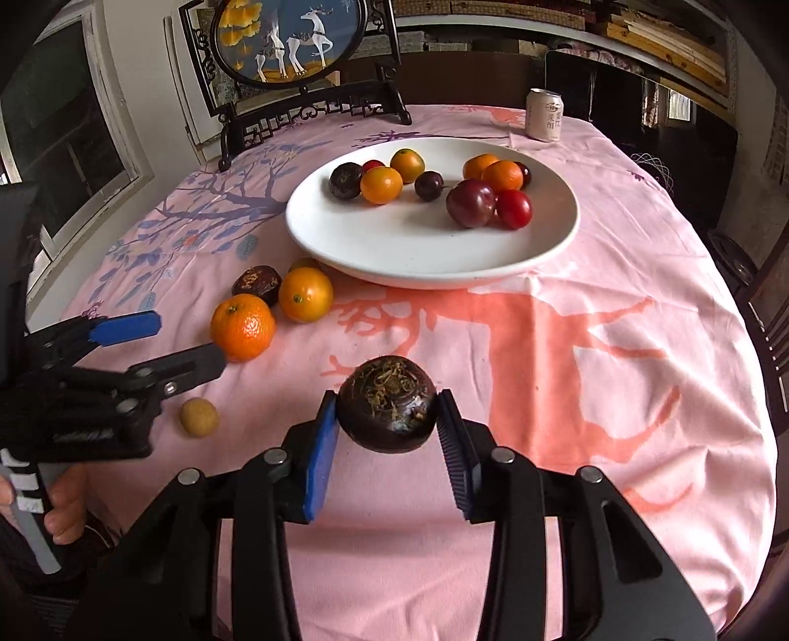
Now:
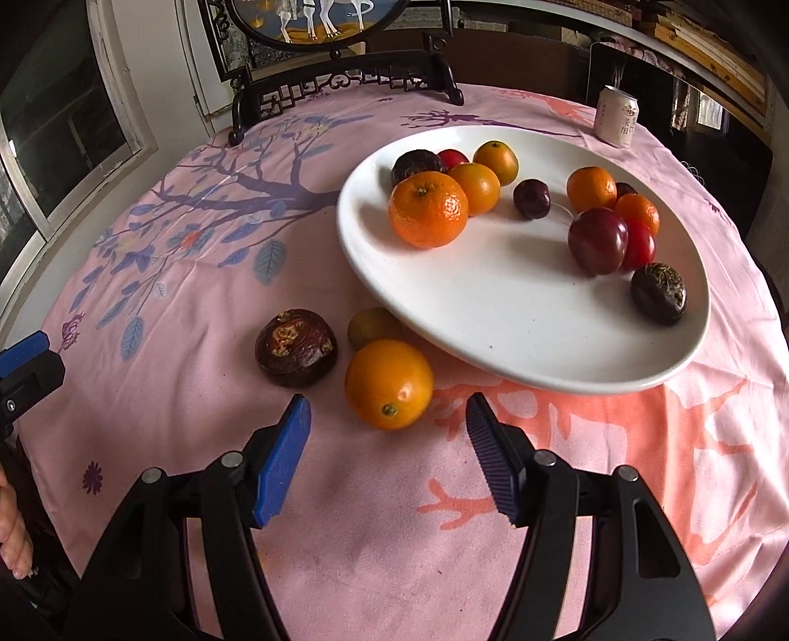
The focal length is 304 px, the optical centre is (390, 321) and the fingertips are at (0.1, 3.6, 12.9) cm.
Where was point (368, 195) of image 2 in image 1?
[311, 197]
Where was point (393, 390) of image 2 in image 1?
[302, 290]
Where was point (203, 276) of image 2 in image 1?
[200, 261]
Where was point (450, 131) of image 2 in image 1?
[378, 146]
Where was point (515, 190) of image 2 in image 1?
[415, 182]
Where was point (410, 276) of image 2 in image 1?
[328, 237]
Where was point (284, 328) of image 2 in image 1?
[250, 275]
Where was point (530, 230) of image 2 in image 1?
[427, 207]
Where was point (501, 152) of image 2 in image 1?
[408, 156]
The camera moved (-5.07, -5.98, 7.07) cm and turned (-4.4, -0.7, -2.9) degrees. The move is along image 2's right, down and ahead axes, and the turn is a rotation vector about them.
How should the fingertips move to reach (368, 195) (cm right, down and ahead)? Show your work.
Same point in image 1: (311, 197)
Lens distortion: too large to triangulate
Depth ≈ 18.5 cm
Right of the camera ≈ -1.4 cm
Down from the camera ≈ -8.2 cm
From the fingertips = (right, down, depth) − fingertips = (-1.4, -8.2, 18.5) − (0.1, 3.6, 12.9) = (-1.5, -11.8, 5.6) cm
Would the fingertips close on that exact spot? no
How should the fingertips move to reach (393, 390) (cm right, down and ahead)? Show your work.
Same point in image 1: (302, 290)
Lens distortion: small
Without the rotation = (302, 290) rotated by (4.4, 0.7, 2.9) degrees = (307, 262)
Disparity in y = 262 − 390 = -128 px
Pixels from centre = 262 − 321 = -59 px
Depth = (focal length × move down − pixels from centre × move ahead) ÷ disparity = (304 × (-5.98) − (-59) × 7.07) ÷ (-128) = (-1817.92 − (-417.13)) ÷ (-128) = -1400.79 ÷ (-128) = 10.9 cm
Right of the camera = (x − centre x) × depth ÷ focal length = (393 − 390) × 10.9 ÷ 304 = 0.1 cm
Down from the camera = (y − centre y) × depth ÷ focal length = (390 − 321) × 10.9 ÷ 304 = 2.5 cm
From the fingertips = (right, down, depth) − fingertips = (0.1, 2.5, 10.9) − (0.1, 3.6, 12.9) = (0.0, -1.1, -2.0) cm
Would the fingertips close on that exact spot? maybe
